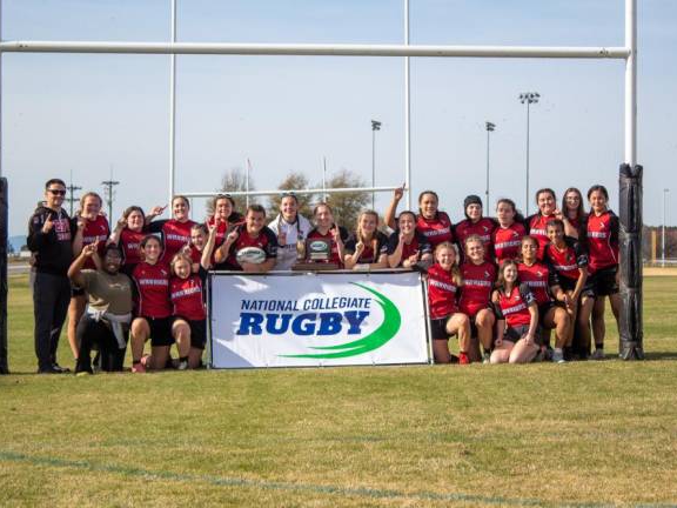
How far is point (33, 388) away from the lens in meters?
8.67

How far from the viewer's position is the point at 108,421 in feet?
22.8

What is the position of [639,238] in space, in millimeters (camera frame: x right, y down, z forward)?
(2928, -154, 10094)

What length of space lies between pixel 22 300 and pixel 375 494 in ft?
82.3

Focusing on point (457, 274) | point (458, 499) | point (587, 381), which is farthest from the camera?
point (457, 274)

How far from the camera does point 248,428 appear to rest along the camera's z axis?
21.7 ft

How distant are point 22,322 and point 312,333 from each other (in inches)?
410

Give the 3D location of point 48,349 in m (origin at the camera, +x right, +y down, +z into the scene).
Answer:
(-2.75, 0.91, 9.87)

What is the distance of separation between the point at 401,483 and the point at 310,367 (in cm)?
500

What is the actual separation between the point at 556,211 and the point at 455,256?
1.20 meters

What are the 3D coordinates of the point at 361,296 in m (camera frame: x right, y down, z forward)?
(0.23, 0.43, 10.37)

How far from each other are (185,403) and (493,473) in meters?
3.10

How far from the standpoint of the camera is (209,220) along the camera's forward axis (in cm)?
1088

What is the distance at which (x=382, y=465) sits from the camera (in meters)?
5.46

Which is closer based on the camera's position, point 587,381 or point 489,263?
point 587,381

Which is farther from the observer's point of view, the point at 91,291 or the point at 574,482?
the point at 91,291

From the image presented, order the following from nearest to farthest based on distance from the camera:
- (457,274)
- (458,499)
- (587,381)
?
(458,499) < (587,381) < (457,274)

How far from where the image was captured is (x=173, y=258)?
10070 millimetres

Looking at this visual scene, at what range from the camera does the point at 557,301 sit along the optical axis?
10.1 metres

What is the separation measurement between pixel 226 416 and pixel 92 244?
3.40m

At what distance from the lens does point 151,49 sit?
408 inches

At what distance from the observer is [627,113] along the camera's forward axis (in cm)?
1037

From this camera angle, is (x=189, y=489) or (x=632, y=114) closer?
(x=189, y=489)
